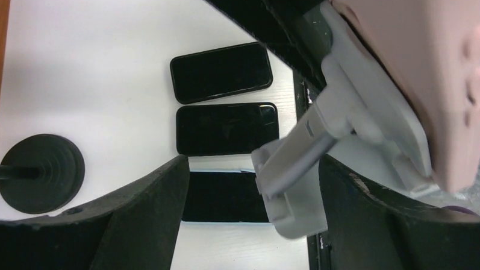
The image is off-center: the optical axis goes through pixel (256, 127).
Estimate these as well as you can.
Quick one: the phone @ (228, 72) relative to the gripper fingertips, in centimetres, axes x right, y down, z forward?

-4.1, -10.3, 24.9

